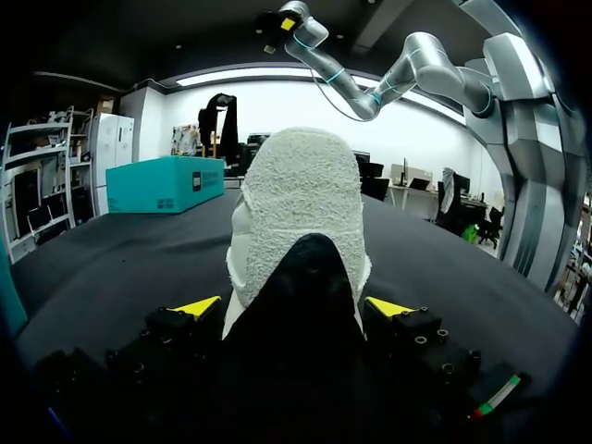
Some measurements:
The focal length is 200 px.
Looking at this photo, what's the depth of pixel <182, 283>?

The depth is 16.0 centimetres.

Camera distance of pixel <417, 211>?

That's 329.8 centimetres.

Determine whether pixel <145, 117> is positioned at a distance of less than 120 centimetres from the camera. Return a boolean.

False

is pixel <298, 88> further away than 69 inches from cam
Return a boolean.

True

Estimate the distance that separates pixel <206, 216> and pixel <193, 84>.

approx 384.8 centimetres

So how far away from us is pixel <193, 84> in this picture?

Somewhere near 258.9 centimetres.

